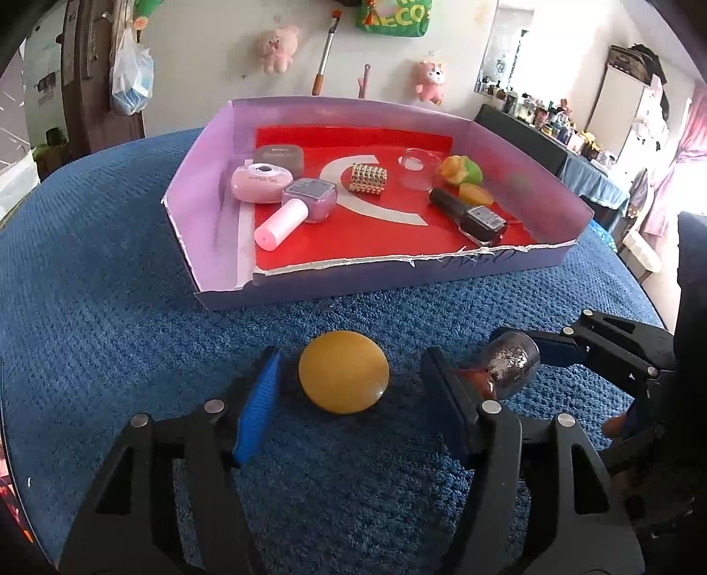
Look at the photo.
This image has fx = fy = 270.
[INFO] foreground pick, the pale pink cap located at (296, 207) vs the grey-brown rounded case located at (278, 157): pale pink cap
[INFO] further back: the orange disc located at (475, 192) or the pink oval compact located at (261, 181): orange disc
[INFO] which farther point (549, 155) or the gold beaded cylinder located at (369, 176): point (549, 155)
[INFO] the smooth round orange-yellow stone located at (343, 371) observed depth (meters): 0.103
